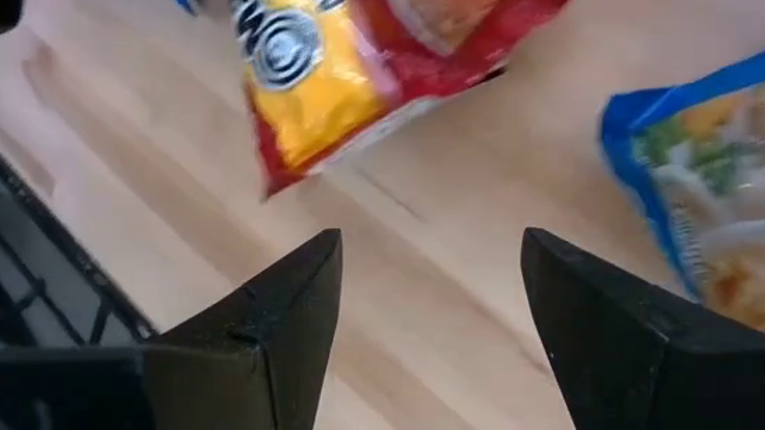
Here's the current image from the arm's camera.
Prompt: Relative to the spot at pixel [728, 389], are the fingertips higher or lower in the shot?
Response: higher

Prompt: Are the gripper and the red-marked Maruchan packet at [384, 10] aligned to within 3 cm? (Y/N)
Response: N

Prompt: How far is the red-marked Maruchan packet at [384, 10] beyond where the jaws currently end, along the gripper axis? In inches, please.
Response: 1.6 in

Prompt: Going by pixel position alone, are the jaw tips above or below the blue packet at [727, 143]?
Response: below

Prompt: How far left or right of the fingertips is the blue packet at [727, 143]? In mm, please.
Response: right 61 mm

